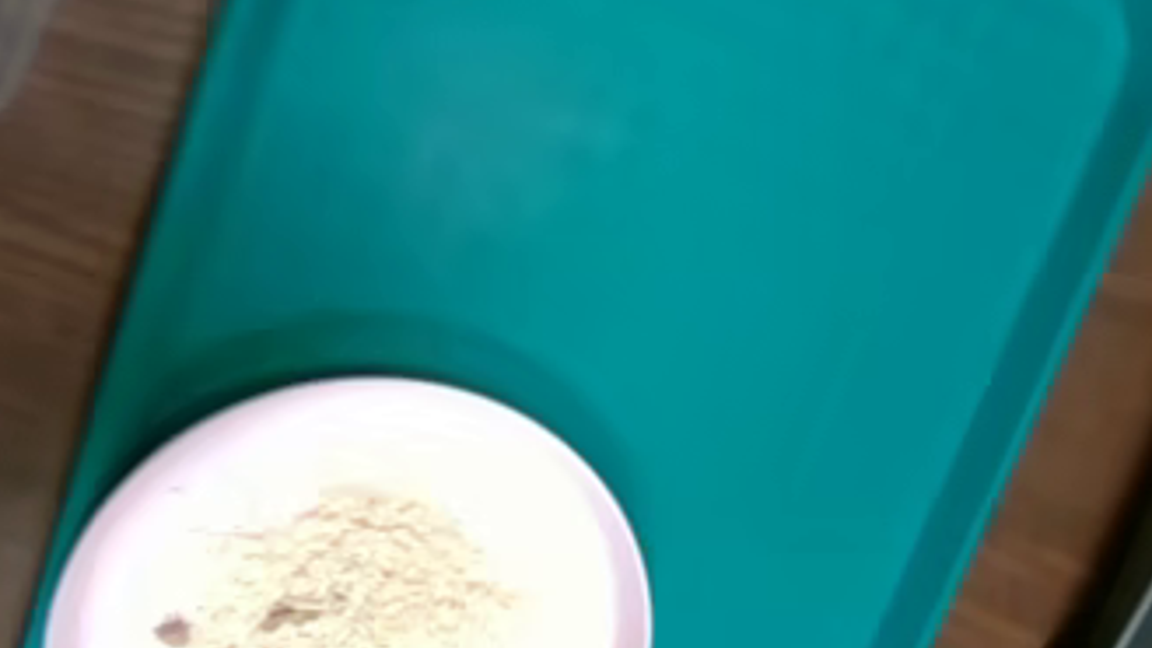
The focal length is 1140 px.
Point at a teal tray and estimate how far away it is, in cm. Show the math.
Location: (681, 110)
Edge pixels: (163, 202), (1004, 482)
Apparent size = sqrt((1004 - 163)^2 + (482 - 202)^2) = 886 px
Real size ≈ 30.3 cm
Distance from the camera = focal length * real size / apparent size = 1140 * 30.3 / 886 = 39.0 cm
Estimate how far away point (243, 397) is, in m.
0.343
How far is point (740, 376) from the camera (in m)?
0.399
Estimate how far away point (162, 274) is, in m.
0.322
